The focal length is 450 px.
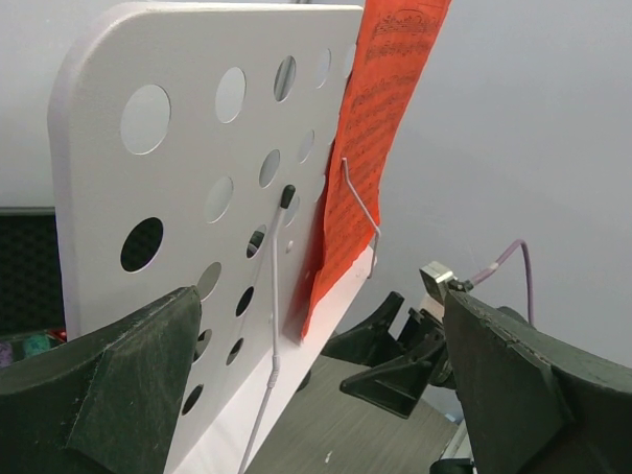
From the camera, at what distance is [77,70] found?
0.10 meters

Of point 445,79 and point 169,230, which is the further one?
point 445,79

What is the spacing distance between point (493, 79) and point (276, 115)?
2.391 ft

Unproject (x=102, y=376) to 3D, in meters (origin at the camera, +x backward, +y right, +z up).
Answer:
(-0.085, -0.040, -0.026)

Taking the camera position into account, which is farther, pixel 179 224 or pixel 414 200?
pixel 414 200

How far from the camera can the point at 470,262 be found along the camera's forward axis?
90.1 cm

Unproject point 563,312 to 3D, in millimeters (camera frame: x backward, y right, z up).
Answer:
(-825, 462, -141)

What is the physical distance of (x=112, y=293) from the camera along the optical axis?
14.1 cm

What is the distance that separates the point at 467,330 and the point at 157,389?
81 millimetres

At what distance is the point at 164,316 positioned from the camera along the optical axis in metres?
0.12

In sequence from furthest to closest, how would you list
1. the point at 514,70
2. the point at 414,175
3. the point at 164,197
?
1. the point at 414,175
2. the point at 514,70
3. the point at 164,197

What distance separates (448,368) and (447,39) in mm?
631

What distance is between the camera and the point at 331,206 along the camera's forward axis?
1.125ft

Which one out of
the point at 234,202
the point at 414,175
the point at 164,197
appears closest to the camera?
the point at 164,197

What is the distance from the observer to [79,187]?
11.3 centimetres

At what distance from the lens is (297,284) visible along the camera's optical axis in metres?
0.36

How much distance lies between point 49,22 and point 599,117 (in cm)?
85.3

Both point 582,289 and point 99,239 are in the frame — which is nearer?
point 99,239

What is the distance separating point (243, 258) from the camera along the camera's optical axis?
236 mm

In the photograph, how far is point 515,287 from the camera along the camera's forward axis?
860mm

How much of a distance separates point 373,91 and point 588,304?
68.7cm

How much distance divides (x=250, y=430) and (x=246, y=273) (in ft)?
0.43

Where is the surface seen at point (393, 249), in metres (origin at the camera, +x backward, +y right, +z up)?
(-0.991, 0.170, -0.026)
